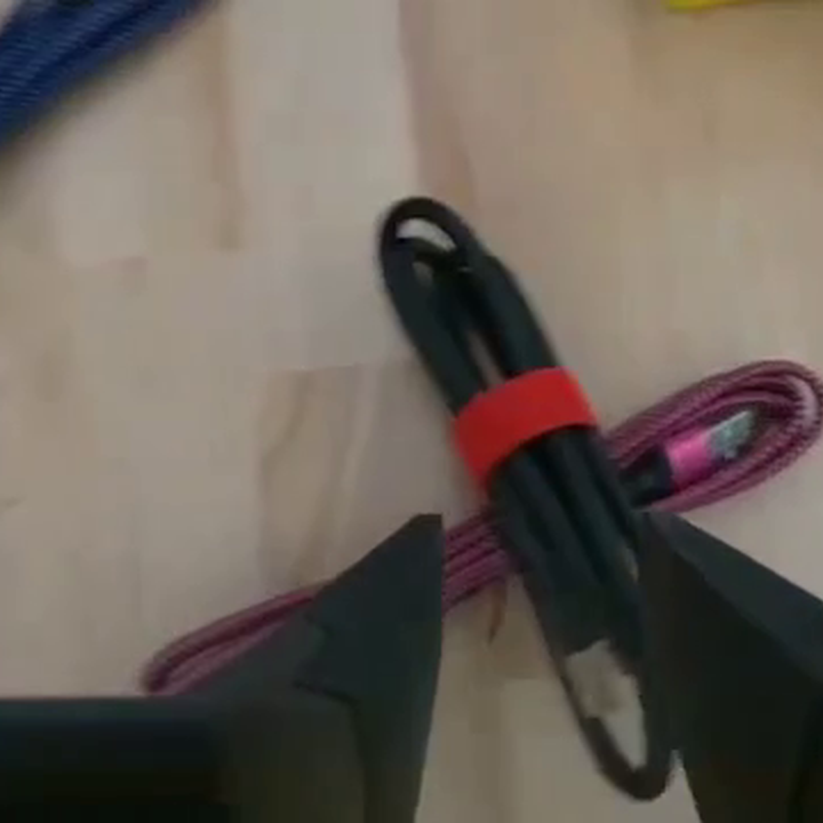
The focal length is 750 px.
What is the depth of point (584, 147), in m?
0.198
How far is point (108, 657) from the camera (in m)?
0.167
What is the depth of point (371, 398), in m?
0.182
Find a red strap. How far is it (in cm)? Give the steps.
Location: (531, 408)
Edge pixels: (461, 450), (580, 387)
Size in pixels = √((580 − 461)² + (450 − 387)²) = 135 px
Actual size ≈ 2.7 cm
Depth = focal length × actual size ÷ size in pixels = 750 × 2.7 ÷ 135 = 15.0 cm
